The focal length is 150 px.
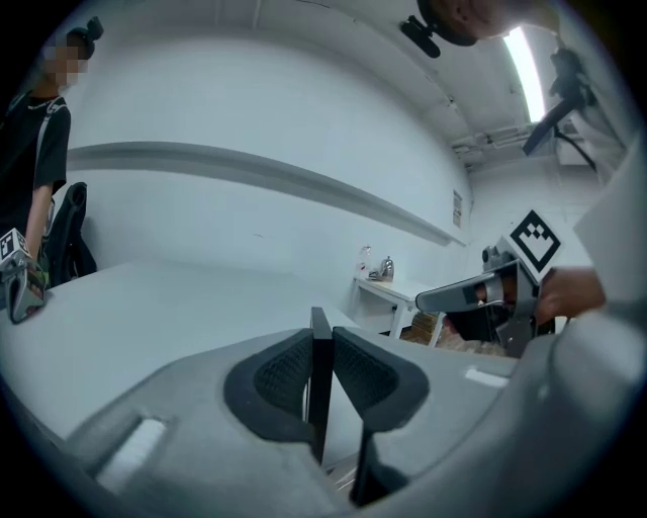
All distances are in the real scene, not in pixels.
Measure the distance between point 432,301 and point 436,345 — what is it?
2.156 m

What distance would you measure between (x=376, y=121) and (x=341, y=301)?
170.0cm

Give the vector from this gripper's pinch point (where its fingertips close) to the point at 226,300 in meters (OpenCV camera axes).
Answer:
(-0.327, 0.095, 0.327)

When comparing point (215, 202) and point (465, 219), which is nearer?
point (215, 202)

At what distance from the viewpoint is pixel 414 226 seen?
1.632 metres

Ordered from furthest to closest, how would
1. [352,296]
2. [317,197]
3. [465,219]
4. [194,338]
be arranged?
[465,219] > [352,296] > [317,197] > [194,338]

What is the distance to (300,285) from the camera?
80.7 centimetres

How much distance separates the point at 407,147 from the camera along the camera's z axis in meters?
1.300

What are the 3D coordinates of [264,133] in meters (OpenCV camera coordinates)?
(-0.380, -0.770, 0.767)

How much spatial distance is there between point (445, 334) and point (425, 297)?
2631 millimetres

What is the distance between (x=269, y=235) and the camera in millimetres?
1010

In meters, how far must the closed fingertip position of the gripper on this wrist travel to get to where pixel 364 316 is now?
1.495

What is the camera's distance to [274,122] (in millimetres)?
779

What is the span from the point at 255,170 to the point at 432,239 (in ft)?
7.144

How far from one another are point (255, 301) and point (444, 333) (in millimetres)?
2692

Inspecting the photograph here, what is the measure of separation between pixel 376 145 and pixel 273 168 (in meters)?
0.903

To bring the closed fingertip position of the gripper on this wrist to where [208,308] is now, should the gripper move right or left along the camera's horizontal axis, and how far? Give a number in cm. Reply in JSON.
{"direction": "left", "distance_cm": 34.0}

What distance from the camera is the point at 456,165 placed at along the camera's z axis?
1862 mm

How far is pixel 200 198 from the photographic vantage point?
2.582 ft

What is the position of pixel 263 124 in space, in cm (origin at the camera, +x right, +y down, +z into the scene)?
(-39.2, -83.3, 75.4)

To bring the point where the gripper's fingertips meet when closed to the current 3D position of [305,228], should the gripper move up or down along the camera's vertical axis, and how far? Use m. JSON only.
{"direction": "up", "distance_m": 0.257}

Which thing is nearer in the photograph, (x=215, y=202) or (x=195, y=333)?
(x=195, y=333)

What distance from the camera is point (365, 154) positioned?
108.9cm

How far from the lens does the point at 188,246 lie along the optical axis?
0.792 metres

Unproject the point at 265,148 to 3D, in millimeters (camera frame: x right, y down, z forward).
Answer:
(-366, -661, 789)

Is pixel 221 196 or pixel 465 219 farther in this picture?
pixel 465 219

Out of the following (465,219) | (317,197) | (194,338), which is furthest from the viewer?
(465,219)
